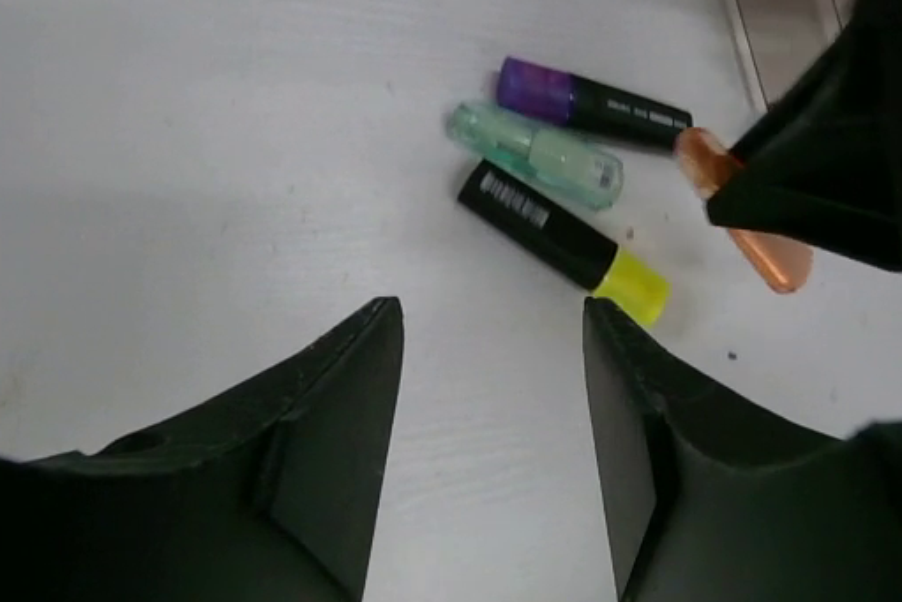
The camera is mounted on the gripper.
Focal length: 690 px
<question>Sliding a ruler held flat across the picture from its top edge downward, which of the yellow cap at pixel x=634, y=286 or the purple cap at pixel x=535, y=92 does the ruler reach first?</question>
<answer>The purple cap.</answer>
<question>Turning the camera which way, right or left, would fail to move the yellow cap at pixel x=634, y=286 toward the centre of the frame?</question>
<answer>Left.</answer>
